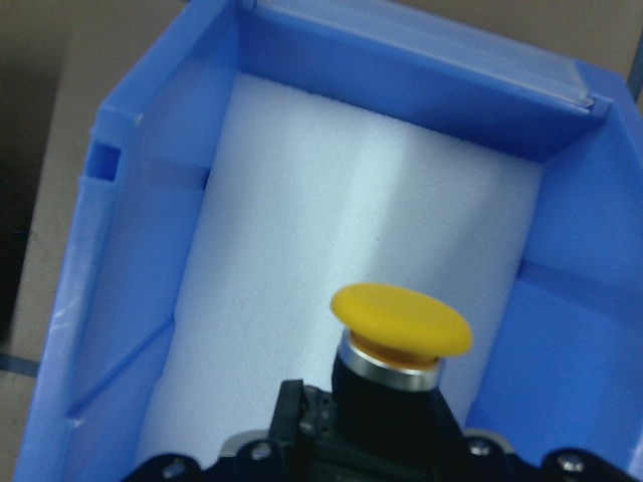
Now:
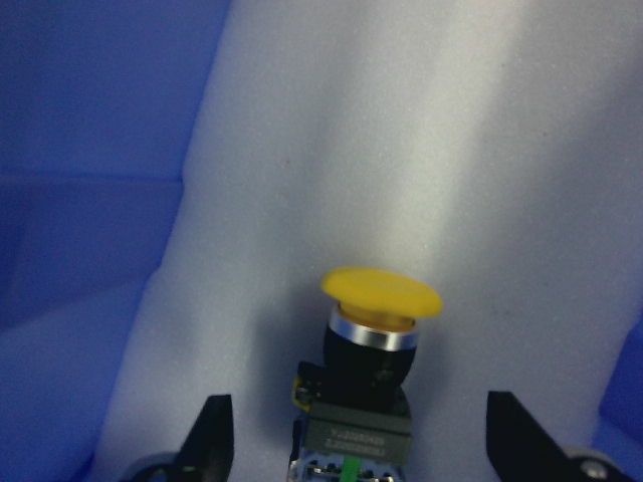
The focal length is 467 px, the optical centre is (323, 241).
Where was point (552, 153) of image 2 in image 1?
[414, 290]
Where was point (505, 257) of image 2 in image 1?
hidden
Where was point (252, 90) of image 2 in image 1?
[217, 260]
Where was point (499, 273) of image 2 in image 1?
hidden
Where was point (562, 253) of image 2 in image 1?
hidden
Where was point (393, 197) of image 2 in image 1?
[313, 323]
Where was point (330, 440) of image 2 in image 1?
out of view
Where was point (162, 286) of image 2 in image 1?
[163, 388]
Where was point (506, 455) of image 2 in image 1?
on the gripper
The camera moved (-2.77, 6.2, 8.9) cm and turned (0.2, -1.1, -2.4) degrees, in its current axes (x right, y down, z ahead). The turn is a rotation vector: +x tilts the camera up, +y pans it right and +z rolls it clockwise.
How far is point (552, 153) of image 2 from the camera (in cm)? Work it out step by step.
In image 1: (414, 290)
Lens distortion: small
Corrected for the turn = (414, 290) rotated by (-0.2, 1.1, 2.4) degrees = (421, 296)
Disparity in y = 296 - 153 = 143 px
Pixels from centre = 296 - 241 = 55 px
Depth = (focal length * move down - pixels from centre * move ahead) / disparity = (467 * 6.2 - 55 * 8.9) / 143 = (2895.4 - 489.5) / 143 = 2405.9 / 143 = 16.8 cm
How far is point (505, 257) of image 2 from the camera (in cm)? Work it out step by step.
In image 1: hidden, so can't triangulate
Estimated depth ~ 17.0 cm
